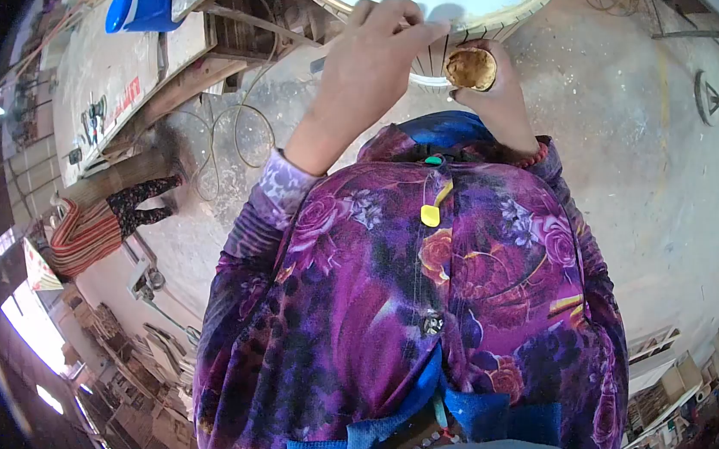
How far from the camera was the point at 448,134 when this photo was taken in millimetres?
278

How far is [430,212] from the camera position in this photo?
169 mm

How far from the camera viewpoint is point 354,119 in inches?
8.23

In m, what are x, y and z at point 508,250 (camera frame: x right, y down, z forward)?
(0.096, 0.017, 0.151)

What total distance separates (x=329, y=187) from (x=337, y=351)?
0.419 feet

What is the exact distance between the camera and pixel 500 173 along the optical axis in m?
0.185

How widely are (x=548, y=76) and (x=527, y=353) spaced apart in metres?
1.268

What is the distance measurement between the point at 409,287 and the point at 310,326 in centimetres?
6.6

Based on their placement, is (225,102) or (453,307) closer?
(453,307)

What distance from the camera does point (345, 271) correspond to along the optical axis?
16.6cm

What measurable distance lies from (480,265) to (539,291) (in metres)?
0.045

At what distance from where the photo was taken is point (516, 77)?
212 mm

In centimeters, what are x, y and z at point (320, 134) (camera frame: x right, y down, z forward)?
(-3.5, -7.8, 22.1)

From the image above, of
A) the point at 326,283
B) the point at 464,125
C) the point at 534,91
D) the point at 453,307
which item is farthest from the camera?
the point at 534,91

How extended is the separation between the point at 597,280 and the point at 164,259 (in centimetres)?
290.7

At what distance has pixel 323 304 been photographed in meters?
0.160

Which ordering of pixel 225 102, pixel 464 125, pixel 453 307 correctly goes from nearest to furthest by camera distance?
pixel 453 307, pixel 464 125, pixel 225 102

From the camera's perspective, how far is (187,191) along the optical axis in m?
1.594

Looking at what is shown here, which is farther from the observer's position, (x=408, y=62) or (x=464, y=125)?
(x=464, y=125)

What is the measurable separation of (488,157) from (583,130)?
1.169m

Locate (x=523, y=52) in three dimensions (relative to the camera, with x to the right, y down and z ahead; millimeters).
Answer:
(714, -769, 827)

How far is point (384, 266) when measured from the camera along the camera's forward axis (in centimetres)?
16.2

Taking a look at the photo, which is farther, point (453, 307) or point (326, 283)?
point (326, 283)
